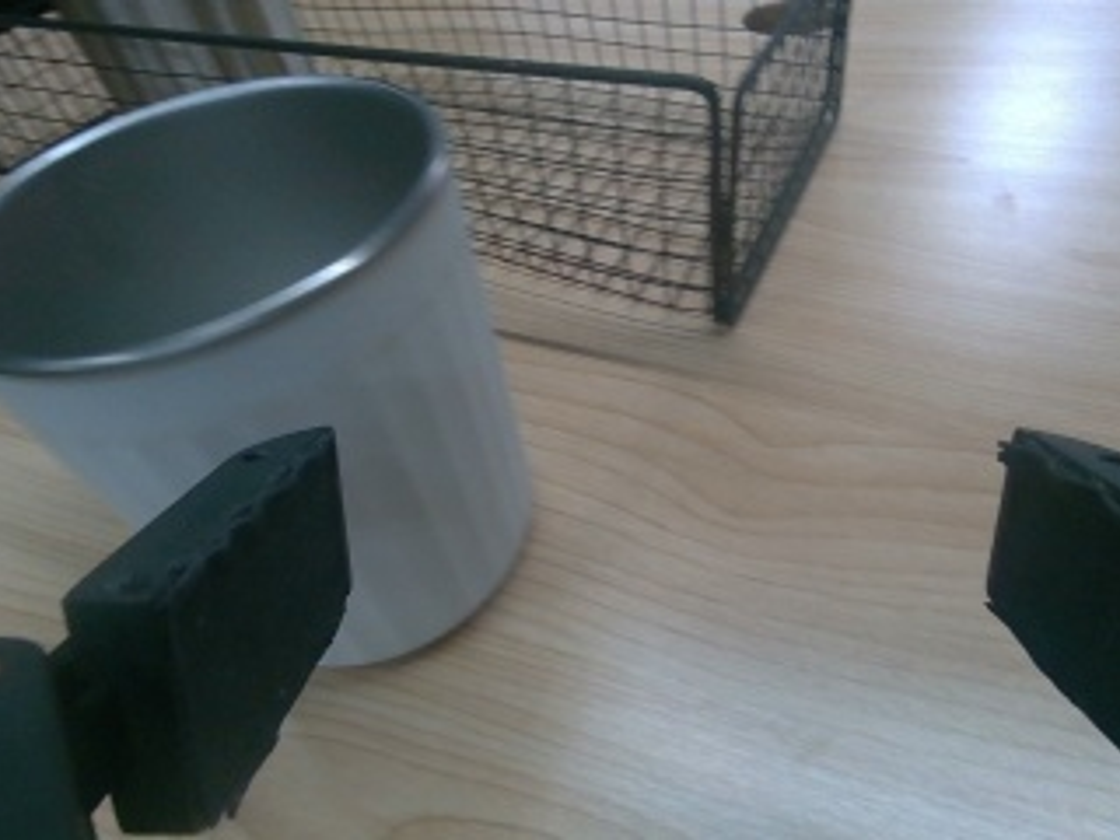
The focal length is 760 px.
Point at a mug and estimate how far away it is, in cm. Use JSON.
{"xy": [236, 330], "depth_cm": 9.8}
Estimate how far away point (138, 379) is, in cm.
9.9
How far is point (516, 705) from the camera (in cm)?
16.6
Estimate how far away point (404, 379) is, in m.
0.12
